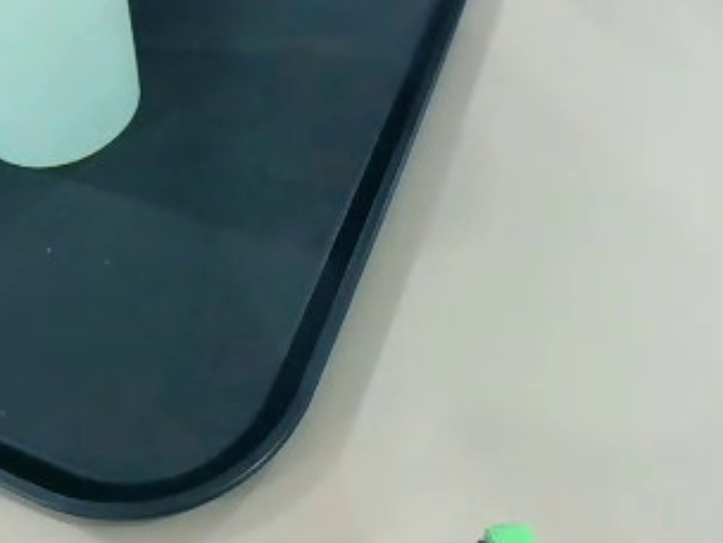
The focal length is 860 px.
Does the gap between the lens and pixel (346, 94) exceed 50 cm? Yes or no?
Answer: no
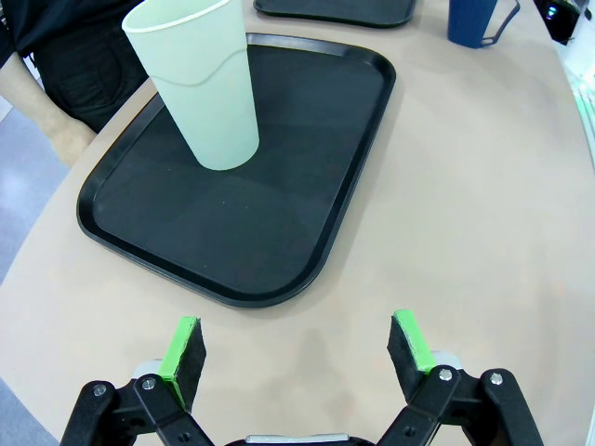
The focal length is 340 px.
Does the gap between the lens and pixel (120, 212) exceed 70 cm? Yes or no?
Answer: no
